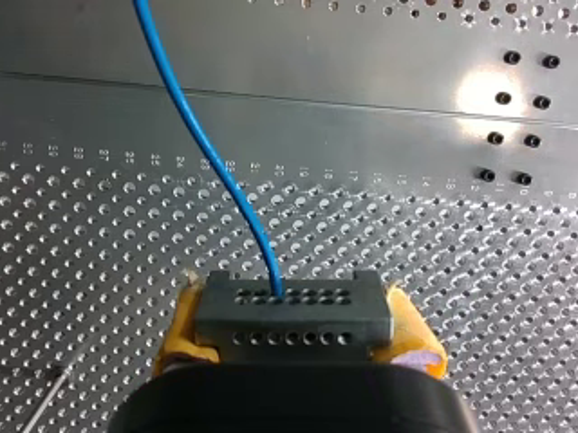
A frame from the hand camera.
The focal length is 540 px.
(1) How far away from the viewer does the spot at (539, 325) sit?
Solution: about 48.2 cm
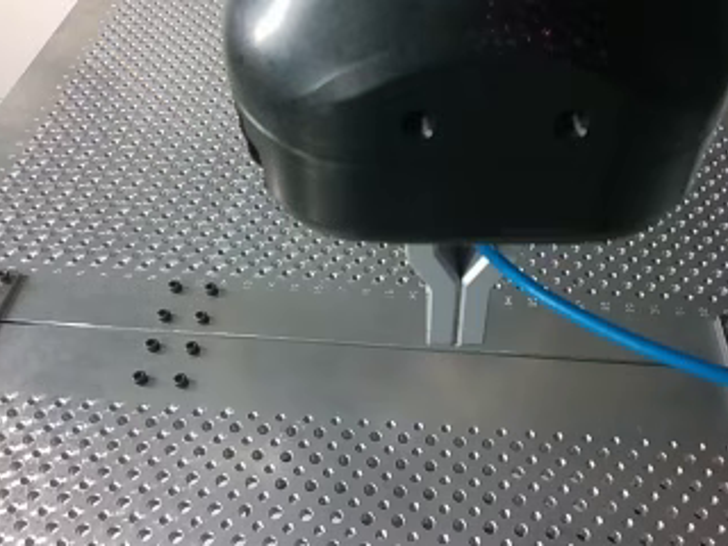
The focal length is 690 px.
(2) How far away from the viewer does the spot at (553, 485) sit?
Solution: about 45.8 cm
